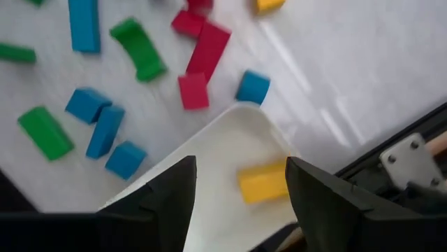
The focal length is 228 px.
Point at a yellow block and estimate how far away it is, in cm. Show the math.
Position in the image: (263, 180)
Edge pixels: (260, 166), (268, 201)
Span in the image = sqrt((268 - 260)**2 + (201 - 166)**2) = 36 px
Real span ~ 4.0 cm
Depth = focal length * real span / span in the image = 228 * 4.0 / 36 = 25.3 cm
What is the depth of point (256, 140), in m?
0.279
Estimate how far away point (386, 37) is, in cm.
26.6
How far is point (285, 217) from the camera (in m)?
0.247
